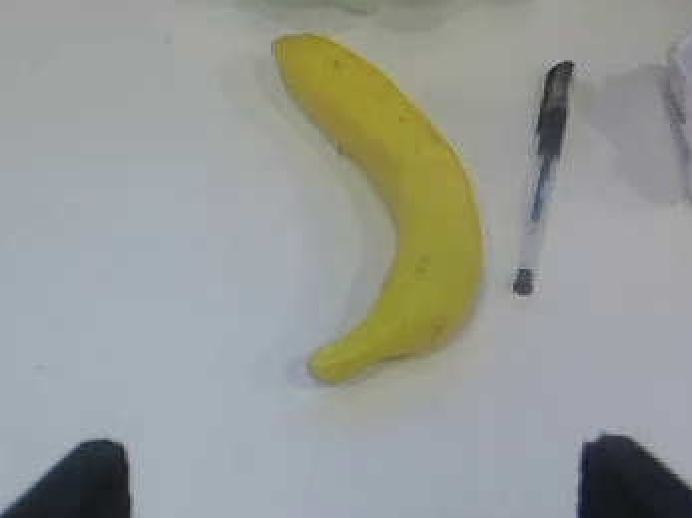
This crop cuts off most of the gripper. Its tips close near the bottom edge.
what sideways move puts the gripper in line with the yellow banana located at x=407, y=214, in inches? Right by 1.0 inches
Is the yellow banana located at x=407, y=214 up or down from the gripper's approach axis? Down
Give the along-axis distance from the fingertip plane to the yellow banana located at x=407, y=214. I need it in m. 0.287 meters
